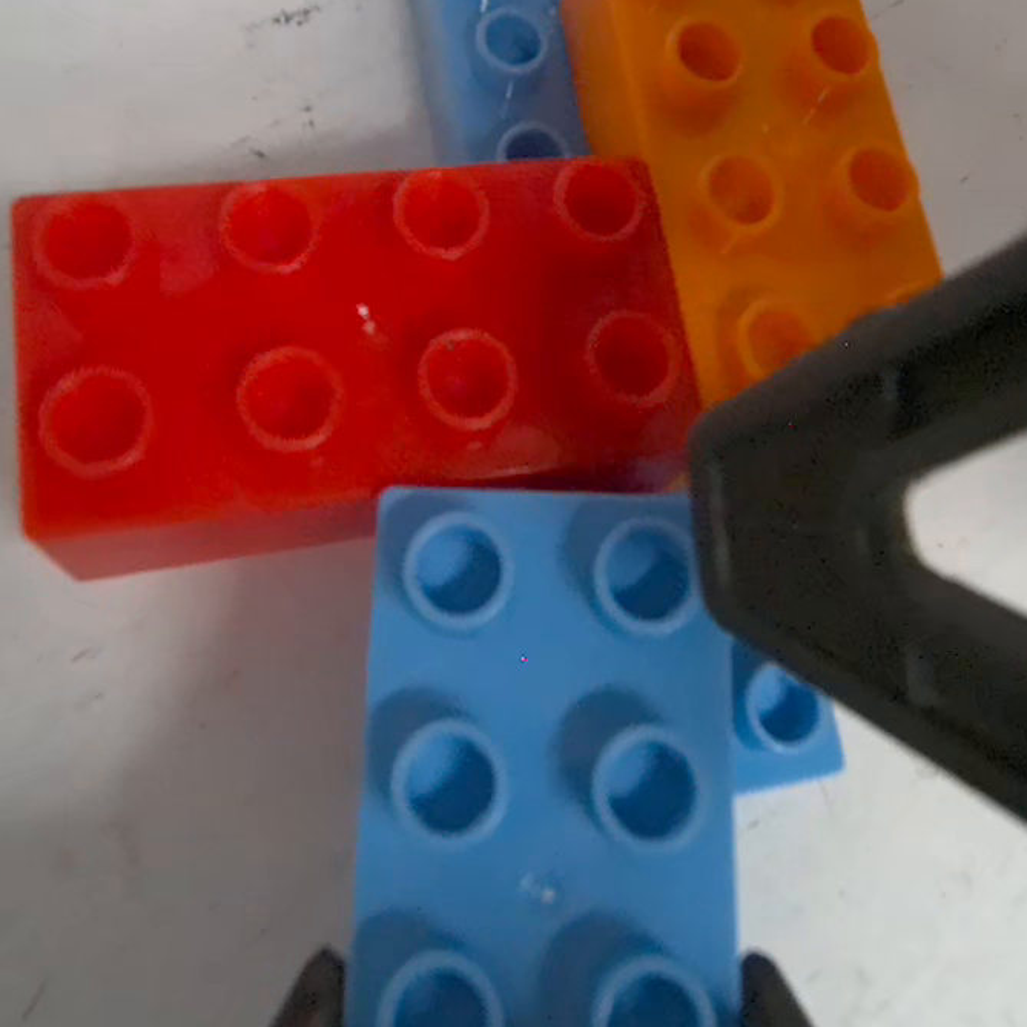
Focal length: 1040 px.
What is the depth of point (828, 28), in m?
0.118
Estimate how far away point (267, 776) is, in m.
0.122
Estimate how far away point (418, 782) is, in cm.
8.6
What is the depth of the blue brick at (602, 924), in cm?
8.5
